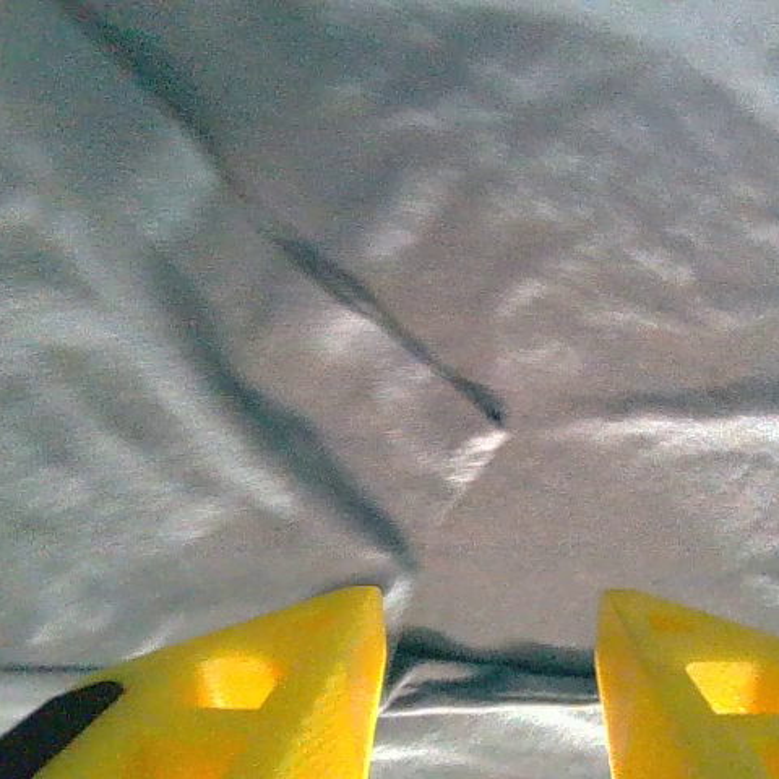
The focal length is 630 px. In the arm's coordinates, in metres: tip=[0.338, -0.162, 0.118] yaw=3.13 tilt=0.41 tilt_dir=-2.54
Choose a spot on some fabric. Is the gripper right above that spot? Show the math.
Fabric: at (503, 312)
Going straight down, the gripper lands at: (372, 420)
Error right in the picture ≈ 0.042 m
Error up in the picture ≈ 0.030 m
Picture right, in the arm's axes = (cos(yaw), sin(yaw)) = (cos(3.13), sin(3.13)) = (-1.000, 0.012)
Picture up, in the arm's axes = (-sin(yaw), cos(yaw)) = (-0.012, -1.000)
Move = error right × picture right + error up × picture up = 0.042 × (-1.000, 0.012) + 0.030 × (-0.012, -1.000) = (-0.042, -0.029) m
Target = tip + move = (0.338, -0.162) + (-0.042, -0.029) = (0.296, -0.191) m
Length of the move = √((-0.042)² + (-0.029)²) = 0.051 m
Lined up (within 0.02 m)? 0.051 ≥ 0.02, so no
